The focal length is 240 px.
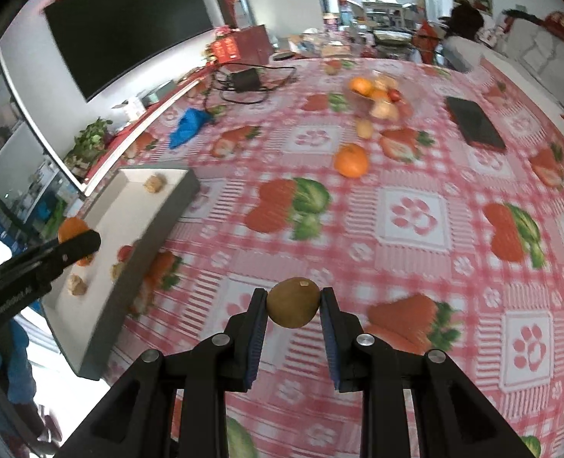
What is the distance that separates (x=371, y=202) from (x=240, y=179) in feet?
0.523

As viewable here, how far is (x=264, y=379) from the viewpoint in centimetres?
14.9

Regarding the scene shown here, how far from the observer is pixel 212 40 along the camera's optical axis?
2.175m

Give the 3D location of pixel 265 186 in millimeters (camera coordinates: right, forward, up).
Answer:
(-19, 268, 48)

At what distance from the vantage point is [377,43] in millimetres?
705

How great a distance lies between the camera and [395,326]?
0.149m

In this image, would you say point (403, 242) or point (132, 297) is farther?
point (132, 297)

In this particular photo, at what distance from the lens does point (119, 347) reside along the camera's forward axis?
18.8 centimetres

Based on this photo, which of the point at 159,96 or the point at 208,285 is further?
the point at 159,96

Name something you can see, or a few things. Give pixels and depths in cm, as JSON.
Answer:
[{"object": "checked tablecloth", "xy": [406, 210], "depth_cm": 20.4}, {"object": "brown kiwi", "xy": [293, 306], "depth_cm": 10.4}]

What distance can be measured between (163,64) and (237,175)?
240.4 centimetres

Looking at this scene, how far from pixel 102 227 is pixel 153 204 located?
0.391 ft

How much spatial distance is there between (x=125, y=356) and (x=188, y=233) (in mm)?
157

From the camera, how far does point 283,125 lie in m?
0.344

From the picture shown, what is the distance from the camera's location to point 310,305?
0.345 ft

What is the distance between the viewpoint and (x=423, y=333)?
14.0 cm

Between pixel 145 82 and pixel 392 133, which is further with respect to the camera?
pixel 145 82

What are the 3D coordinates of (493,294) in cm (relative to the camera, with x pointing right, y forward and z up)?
(18.0, 13.5, -5.5)
